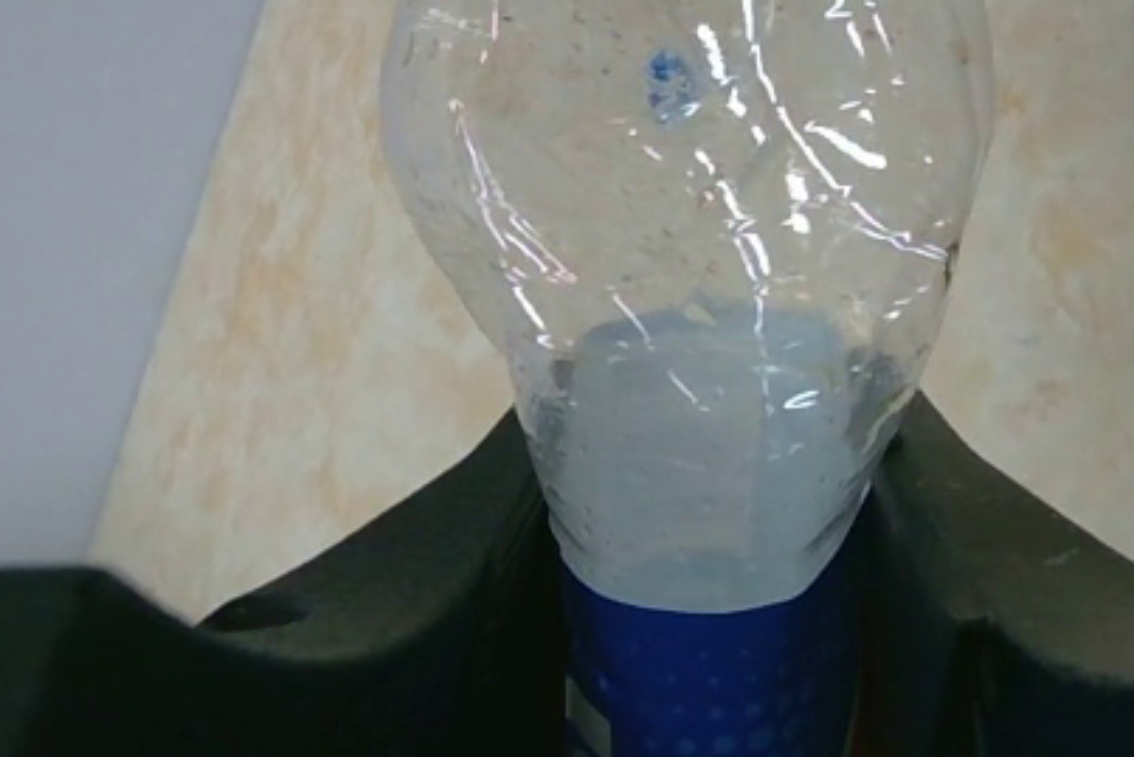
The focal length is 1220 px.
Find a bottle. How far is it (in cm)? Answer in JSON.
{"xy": [690, 66], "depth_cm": 9.0}
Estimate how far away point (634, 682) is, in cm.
9.9
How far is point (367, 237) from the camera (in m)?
0.567
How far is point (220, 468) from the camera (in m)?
0.608
